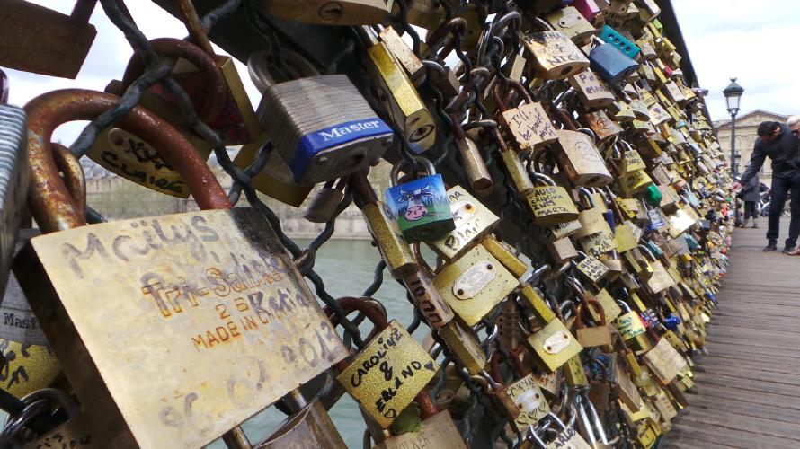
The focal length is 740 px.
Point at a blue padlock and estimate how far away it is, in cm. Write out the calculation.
Pixel: (611, 64)
Endpoints: (589, 52), (632, 73)
Size in pixels = √((632 - 589)² + (73 - 52)²) = 48 px
True size ≈ 4.5 cm
Depth = focal length · true size / size in pixels = 740 · 4.5 / 48 = 69.4 cm
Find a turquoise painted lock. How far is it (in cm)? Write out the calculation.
Pixel: (420, 204)
Endpoints: (404, 160), (432, 239)
Size in pixels = √((432 - 404)² + (239 - 160)²) = 84 px
True size ≈ 4.2 cm
Depth = focal length · true size / size in pixels = 740 · 4.2 / 84 = 37.0 cm
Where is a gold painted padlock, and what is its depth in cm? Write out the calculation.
Pixel: (550, 202)
Endpoints: (533, 173), (565, 222)
Size in pixels = √((565 - 533)² + (222 - 173)²) = 59 px
True size ≈ 4.0 cm
Depth = focal length · true size / size in pixels = 740 · 4.0 / 59 = 50.2 cm
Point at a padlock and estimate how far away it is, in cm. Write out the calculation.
Pixel: (164, 104)
Endpoints: (128, 178), (200, 48)
Size in pixels = √((200 - 128)² + (178 - 48)²) = 149 px
True size ≈ 5.8 cm
Depth = focal length · true size / size in pixels = 740 · 5.8 / 149 = 28.8 cm
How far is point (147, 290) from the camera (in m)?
0.237
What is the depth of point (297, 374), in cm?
25.9
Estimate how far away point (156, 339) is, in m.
0.233
